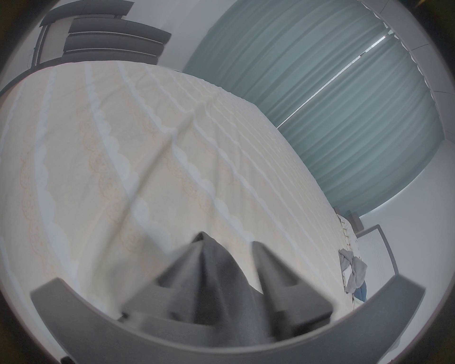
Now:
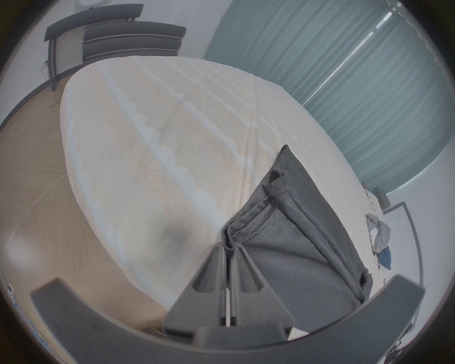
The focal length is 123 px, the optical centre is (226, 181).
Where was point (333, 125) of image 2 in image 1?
[307, 149]
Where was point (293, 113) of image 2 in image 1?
[259, 137]
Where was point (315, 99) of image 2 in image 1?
[291, 122]
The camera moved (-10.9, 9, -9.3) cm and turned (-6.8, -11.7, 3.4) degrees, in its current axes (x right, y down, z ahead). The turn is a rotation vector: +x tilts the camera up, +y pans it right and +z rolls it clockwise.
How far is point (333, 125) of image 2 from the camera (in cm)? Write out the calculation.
Match in image 1: (307, 149)
Lens distortion: too large to triangulate
Depth by eye ≈ 102.1 cm
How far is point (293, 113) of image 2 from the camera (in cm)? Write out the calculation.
Match in image 1: (259, 137)
Lens distortion: too large to triangulate
Depth by eye ≈ 47.3 cm
